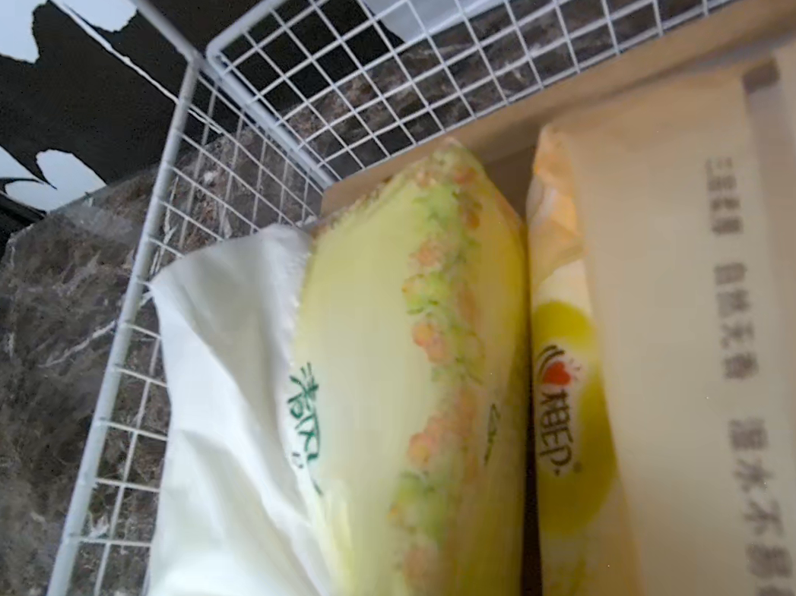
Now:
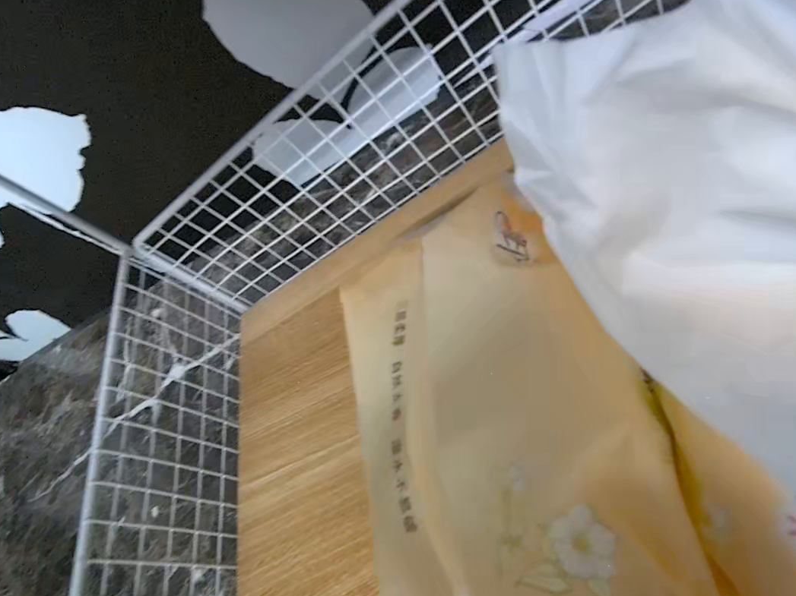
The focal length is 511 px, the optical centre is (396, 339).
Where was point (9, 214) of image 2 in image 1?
[48, 16]
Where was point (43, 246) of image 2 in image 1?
[84, 70]
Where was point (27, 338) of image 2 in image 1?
[57, 186]
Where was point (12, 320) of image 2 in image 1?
[43, 161]
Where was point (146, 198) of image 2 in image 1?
[217, 27]
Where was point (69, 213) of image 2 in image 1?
[121, 31]
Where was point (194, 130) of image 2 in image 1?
out of view
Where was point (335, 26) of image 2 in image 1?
out of view
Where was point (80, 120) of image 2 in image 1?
out of view
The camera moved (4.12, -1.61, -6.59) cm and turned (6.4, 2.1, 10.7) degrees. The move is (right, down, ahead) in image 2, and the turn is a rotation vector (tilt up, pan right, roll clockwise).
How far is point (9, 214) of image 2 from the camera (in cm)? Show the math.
In image 1: (48, 16)
Lens distortion: small, but non-square pixels can throw off triangulation
Depth by eye ≈ 38.5 cm
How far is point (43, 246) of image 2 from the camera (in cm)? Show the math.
In image 1: (84, 70)
Lens distortion: small, but non-square pixels can throw off triangulation
Depth by eye ≈ 41.6 cm
